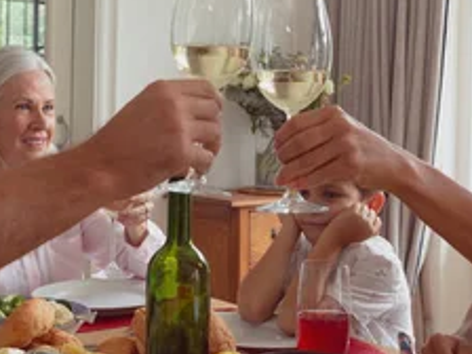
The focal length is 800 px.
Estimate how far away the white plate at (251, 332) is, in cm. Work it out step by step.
Opposite edges: (217, 311), (296, 344)
Real size ≈ 15.7 cm
Apparent size = sqrt((296 - 217)^2 + (344 - 311)^2) = 86 px
Depth = focal length * real size / apparent size = 800 * 15.7 / 86 = 146.0 cm
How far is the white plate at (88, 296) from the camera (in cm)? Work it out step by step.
Opposite edges: (32, 294), (145, 291)
Real size ≈ 23.6 cm
Apparent size = sqrt((145 - 32)^2 + (294 - 291)^2) = 113 px
Depth = focal length * real size / apparent size = 800 * 23.6 / 113 = 167.1 cm
